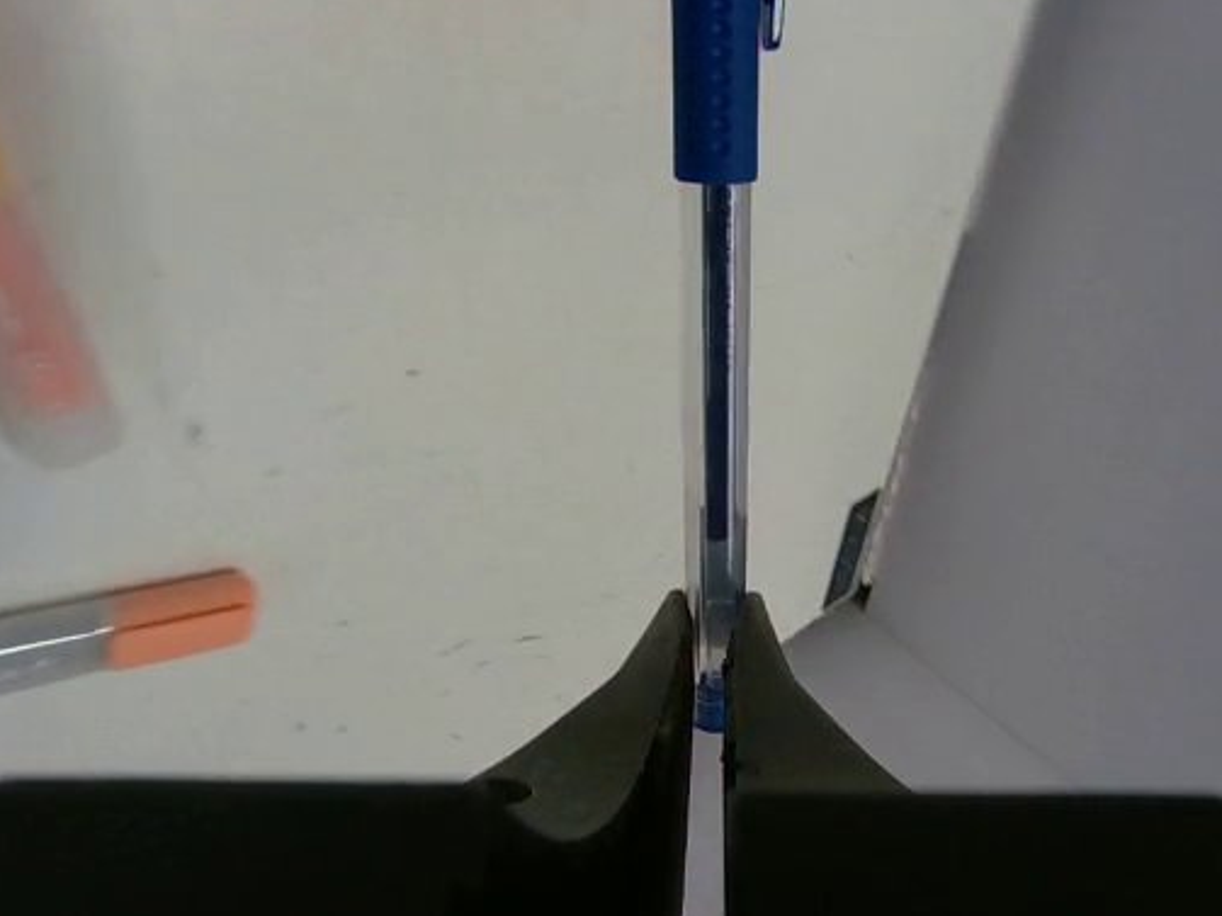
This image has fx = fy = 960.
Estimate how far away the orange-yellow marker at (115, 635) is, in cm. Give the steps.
Physical size ~ 2.3 cm
Endpoints: (106, 593), (122, 666)
Size in the image = sqrt((122 - 106)**2 + (666 - 593)**2) = 75 px
Distance from the camera = focal length * physical size / size in the image = 960 * 2.3 / 75 = 29.4 cm
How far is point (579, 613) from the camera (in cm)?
47.3
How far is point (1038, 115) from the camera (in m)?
0.51
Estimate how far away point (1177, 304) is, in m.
0.49
